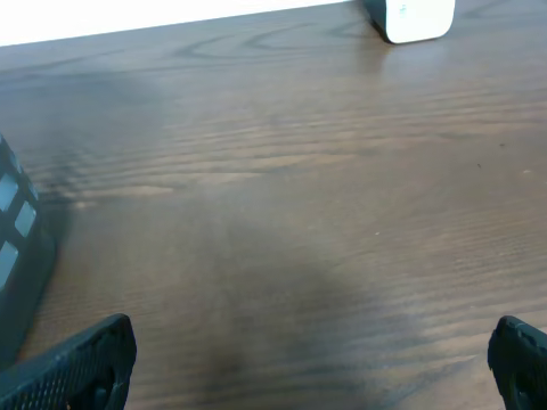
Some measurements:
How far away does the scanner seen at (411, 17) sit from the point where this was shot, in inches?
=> I'd estimate 16.9 inches.
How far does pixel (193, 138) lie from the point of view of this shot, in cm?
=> Maybe 35.3 centimetres.
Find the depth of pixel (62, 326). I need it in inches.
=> Looks like 9.3 inches.
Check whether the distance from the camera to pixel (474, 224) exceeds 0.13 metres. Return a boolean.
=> True
